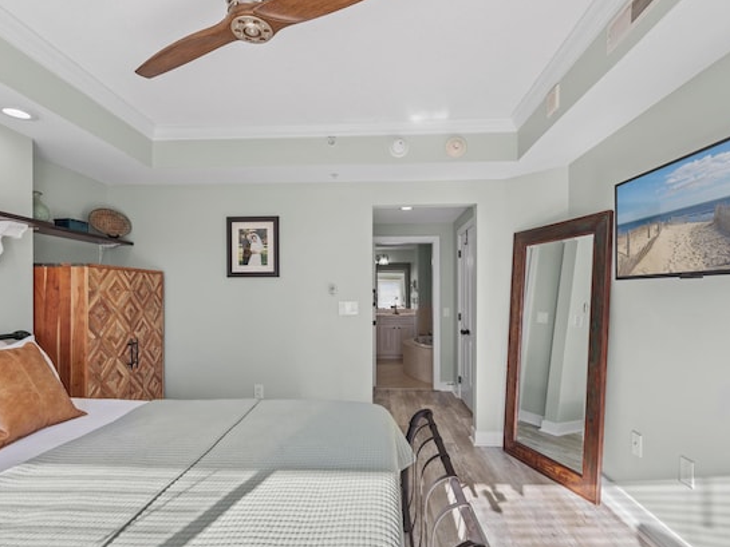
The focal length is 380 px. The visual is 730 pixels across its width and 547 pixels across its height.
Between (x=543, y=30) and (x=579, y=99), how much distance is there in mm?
393

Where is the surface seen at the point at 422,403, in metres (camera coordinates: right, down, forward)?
(0.70, 1.58, 4.51)

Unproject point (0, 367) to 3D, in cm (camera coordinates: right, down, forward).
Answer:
(-163, 42, 164)

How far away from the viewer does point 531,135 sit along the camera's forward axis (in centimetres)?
263

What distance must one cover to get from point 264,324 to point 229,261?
644 millimetres

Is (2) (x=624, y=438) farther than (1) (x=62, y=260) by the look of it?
No

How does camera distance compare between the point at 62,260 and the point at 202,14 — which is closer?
the point at 202,14

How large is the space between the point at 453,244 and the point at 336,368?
8.68 feet

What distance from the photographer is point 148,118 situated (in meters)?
2.80

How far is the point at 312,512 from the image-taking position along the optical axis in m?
1.02

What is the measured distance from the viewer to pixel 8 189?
222 cm

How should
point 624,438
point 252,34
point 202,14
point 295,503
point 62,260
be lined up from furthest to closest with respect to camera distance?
1. point 62,260
2. point 624,438
3. point 202,14
4. point 252,34
5. point 295,503

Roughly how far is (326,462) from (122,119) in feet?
8.80

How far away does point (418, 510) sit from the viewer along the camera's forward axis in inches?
84.5

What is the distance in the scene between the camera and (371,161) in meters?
2.92

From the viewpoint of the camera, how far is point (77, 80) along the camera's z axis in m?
2.20

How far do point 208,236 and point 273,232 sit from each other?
0.60m

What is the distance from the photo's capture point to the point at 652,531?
1926mm

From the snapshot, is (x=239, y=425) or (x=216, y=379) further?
(x=216, y=379)

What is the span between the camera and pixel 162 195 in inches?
133

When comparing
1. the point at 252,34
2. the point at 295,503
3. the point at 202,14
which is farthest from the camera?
the point at 202,14

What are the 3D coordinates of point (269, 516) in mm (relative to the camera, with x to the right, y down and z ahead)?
(-258, 662, 991)

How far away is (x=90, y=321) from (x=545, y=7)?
3079mm
